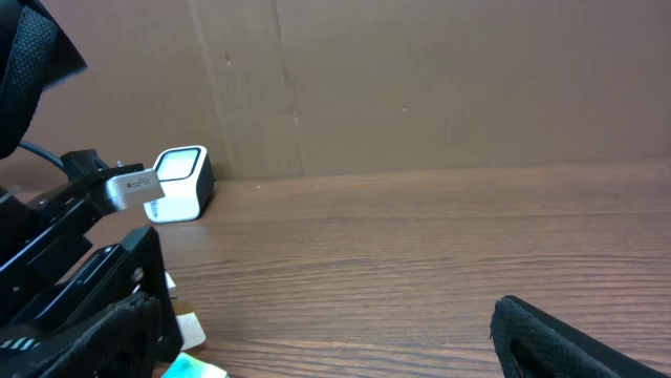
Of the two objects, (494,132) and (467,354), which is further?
(494,132)

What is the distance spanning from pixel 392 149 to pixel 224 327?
1.318 ft

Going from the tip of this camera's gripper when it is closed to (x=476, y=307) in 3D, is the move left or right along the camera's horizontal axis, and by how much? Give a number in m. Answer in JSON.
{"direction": "right", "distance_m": 0.137}

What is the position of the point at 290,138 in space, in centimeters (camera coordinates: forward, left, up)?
(62.7, 7.6, 9.1)

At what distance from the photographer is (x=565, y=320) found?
0.968ft

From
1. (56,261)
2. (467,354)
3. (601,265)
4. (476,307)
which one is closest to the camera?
(56,261)

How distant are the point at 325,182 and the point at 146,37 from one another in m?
0.40

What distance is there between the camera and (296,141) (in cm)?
62.7

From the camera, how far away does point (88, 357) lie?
69 mm

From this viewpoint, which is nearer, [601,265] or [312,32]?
[601,265]

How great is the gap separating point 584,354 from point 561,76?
582 mm

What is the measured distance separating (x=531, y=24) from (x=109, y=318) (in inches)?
23.65

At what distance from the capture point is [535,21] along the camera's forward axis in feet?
1.61

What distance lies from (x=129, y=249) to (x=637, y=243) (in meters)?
0.49

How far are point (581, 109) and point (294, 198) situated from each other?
0.48m

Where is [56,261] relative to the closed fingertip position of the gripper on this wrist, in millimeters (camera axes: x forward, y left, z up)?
(69, 134, -1)

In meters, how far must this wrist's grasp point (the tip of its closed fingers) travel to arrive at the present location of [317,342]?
0.24

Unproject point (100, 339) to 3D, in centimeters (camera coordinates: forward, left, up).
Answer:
(7.2, 5.0, -3.3)

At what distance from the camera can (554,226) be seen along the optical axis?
0.42 meters

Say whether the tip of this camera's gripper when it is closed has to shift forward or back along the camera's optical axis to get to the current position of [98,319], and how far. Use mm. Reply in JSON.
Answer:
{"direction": "back", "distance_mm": 21}

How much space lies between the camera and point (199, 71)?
1.958 feet

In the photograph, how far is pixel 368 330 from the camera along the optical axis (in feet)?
1.03

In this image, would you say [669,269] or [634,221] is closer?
[669,269]

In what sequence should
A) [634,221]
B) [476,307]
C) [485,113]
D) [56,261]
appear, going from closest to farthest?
[56,261]
[476,307]
[634,221]
[485,113]

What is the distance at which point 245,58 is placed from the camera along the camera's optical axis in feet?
1.88

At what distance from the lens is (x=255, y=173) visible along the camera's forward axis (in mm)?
672

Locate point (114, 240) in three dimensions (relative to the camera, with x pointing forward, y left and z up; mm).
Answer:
(516, 333, -82)
